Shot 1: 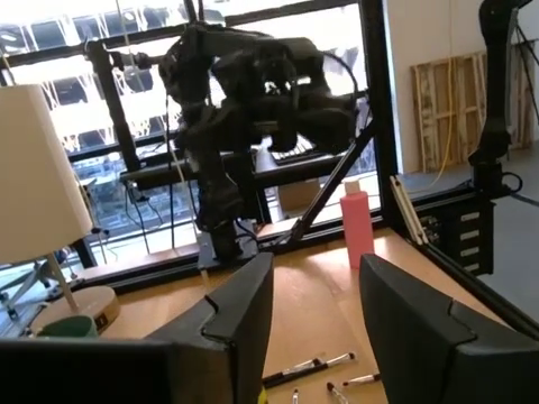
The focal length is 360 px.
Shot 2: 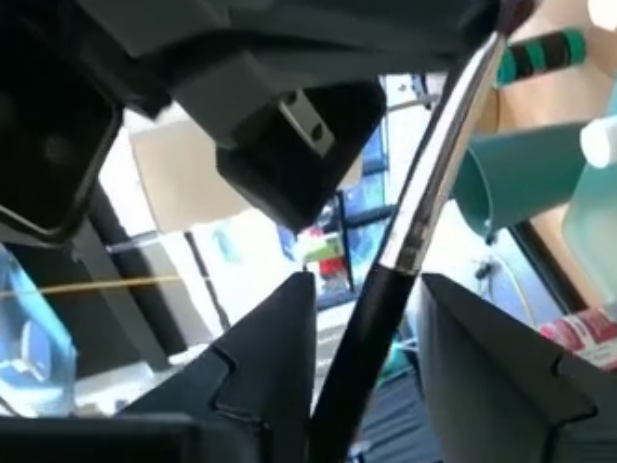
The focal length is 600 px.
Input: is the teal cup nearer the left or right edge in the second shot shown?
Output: right
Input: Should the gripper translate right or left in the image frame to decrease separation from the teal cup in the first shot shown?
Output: left
